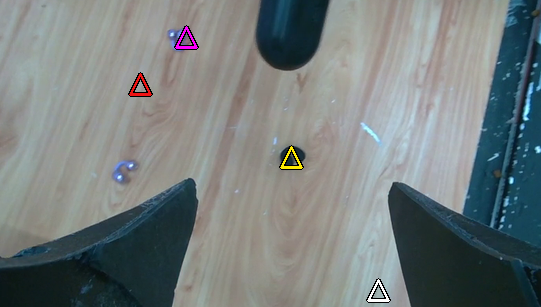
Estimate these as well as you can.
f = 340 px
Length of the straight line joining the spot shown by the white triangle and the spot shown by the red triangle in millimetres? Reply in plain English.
Measured in 3D, the distance from the spot shown by the white triangle to the spot shown by the red triangle is 359 millimetres.

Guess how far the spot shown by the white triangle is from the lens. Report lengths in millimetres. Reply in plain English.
The camera depth at the spot shown by the white triangle is 340 millimetres.

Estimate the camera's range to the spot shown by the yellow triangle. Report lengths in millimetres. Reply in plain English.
Measured from the camera, the spot shown by the yellow triangle is 375 millimetres away.

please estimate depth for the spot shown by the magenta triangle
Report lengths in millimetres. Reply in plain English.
From the viewpoint of this photo, the spot shown by the magenta triangle is 416 millimetres away.

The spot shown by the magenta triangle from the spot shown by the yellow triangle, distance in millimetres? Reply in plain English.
The actual distance between the spot shown by the magenta triangle and the spot shown by the yellow triangle is close to 196 millimetres.

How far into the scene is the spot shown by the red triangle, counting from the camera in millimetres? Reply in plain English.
The range from the camera to the spot shown by the red triangle is 421 millimetres.

